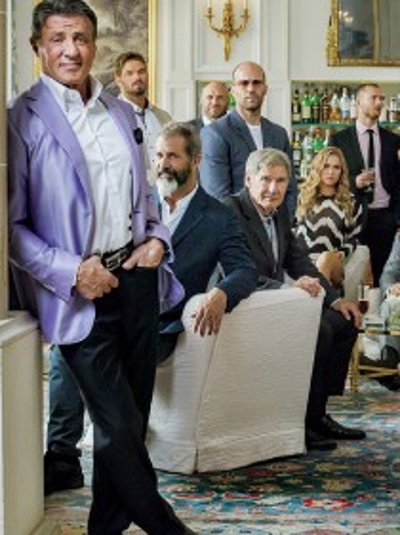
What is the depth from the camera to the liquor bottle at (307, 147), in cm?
1292.2
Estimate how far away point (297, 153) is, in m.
13.016
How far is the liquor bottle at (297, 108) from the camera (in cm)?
1303.9
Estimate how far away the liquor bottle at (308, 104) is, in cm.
1301.6
